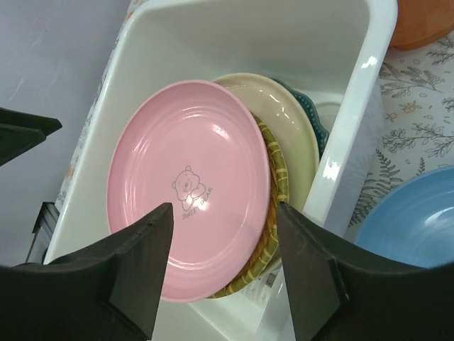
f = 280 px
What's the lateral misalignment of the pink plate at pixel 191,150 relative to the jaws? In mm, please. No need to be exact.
34 mm left

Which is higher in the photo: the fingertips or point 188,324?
the fingertips

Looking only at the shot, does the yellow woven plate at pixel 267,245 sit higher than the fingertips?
no

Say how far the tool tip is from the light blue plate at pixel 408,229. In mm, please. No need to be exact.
191 mm

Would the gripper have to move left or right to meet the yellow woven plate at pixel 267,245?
right

